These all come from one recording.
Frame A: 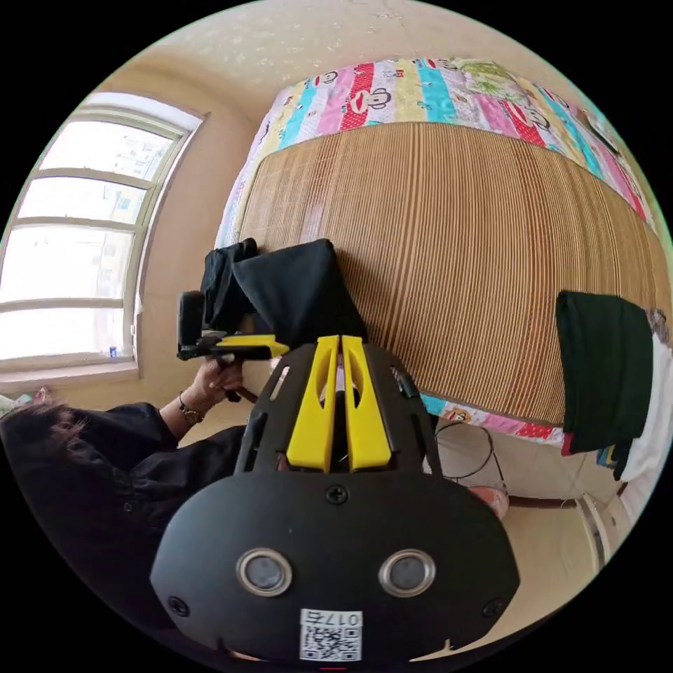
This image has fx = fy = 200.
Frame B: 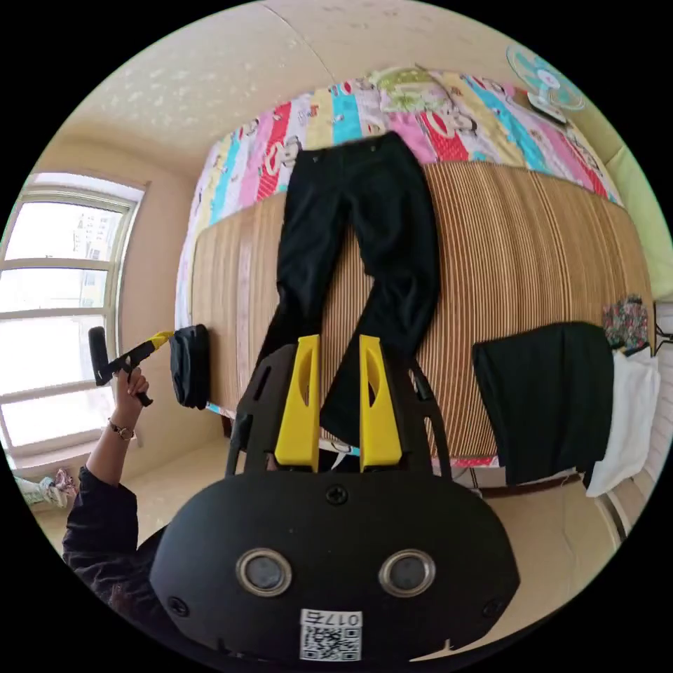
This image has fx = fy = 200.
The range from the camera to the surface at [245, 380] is 23.2in.
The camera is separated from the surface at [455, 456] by 14.0in.
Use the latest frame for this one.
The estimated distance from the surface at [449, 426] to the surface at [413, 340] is 7.9in.
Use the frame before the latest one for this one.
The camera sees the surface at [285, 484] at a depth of 1.9in.
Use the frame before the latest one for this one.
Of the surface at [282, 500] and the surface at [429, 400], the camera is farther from the surface at [429, 400].
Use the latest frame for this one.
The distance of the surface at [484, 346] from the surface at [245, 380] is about 25.4in.
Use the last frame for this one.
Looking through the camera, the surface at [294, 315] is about 19.2in away.
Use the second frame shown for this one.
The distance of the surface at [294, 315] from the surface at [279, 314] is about 1.7in.
